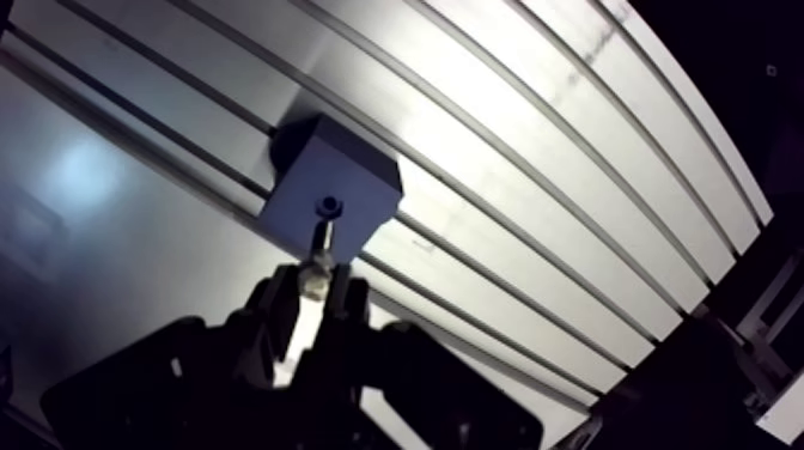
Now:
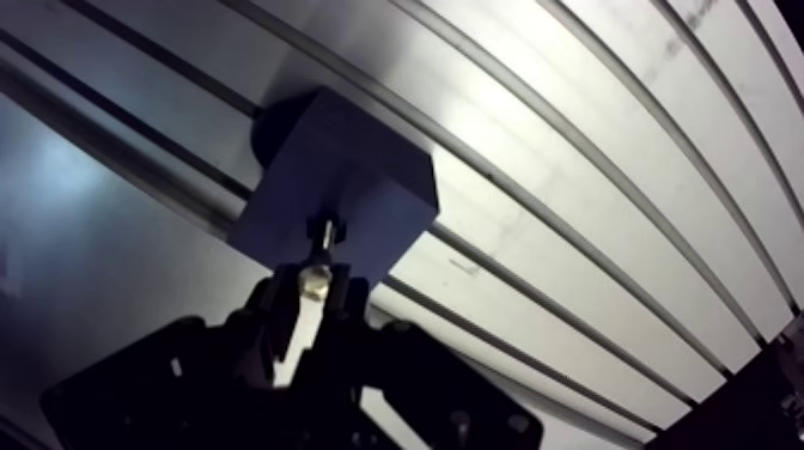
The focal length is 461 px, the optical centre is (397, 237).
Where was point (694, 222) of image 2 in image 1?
[602, 208]
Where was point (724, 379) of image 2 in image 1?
[653, 347]
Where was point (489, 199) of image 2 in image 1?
[440, 194]
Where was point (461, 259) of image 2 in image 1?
[420, 239]
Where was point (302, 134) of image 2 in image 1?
[315, 143]
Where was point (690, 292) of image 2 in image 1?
[608, 267]
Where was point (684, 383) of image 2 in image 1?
[618, 350]
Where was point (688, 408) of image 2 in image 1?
[624, 373]
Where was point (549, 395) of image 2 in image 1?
[499, 358]
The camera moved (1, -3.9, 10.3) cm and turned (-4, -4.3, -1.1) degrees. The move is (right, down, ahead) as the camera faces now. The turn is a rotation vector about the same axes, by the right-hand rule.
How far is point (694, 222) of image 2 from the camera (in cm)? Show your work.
Same point in image 1: (602, 208)
Lens distortion: too large to triangulate
Estimated depth: about 28.0 cm
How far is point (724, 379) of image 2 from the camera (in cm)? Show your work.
Same point in image 1: (653, 347)
Lens distortion: too large to triangulate
Estimated depth: about 37.1 cm
